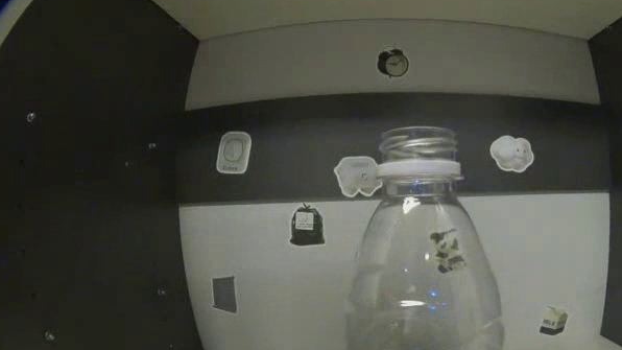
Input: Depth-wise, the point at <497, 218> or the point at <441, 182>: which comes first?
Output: the point at <441, 182>
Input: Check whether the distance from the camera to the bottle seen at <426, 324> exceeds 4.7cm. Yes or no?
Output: yes
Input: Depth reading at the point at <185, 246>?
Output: about 34.7cm
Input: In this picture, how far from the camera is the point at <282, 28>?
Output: about 36.1cm
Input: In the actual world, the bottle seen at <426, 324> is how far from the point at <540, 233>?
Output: about 26.0cm
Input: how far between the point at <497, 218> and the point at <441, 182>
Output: about 21.8cm
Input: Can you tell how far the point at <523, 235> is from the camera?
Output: about 27.6cm
